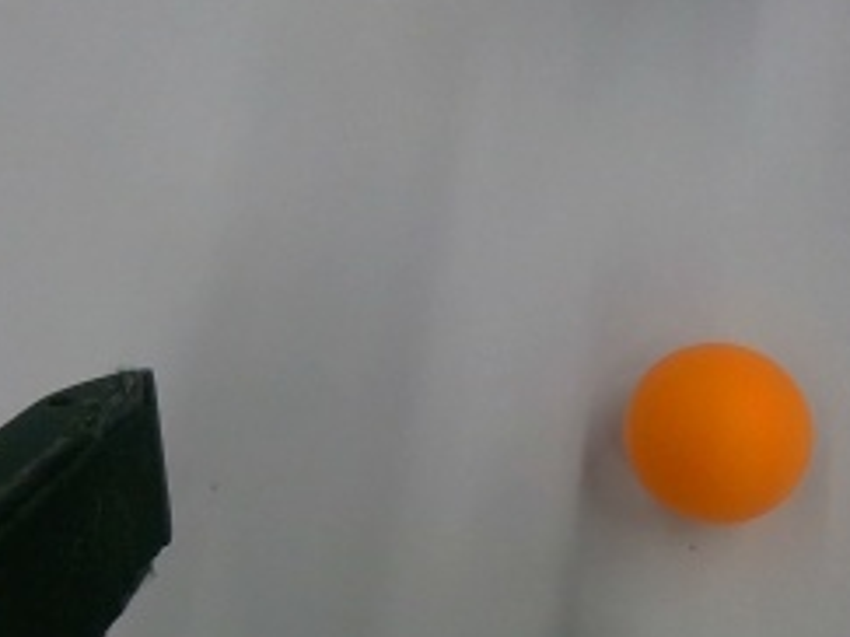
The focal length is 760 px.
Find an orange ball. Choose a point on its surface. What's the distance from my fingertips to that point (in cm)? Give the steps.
Where the fingertips would meet: at (533, 397), depth ≈ 11.4 cm
Orange ball: at (718, 425), depth ≈ 15.9 cm
Forward = object depth − fingertip depth = 15.9 − 11.4 = 4.5 cm
Right of the fingertips ≈ 4.3 cm
Down from the fingertips ≈ 0.9 cm
Straight-line distance = √(forward² + right² + down²) = √(4.5² + 4.3² + 0.9²) = 6.3 cm
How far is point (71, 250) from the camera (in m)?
0.247
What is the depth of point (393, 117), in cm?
23.8
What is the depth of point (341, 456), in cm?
21.2
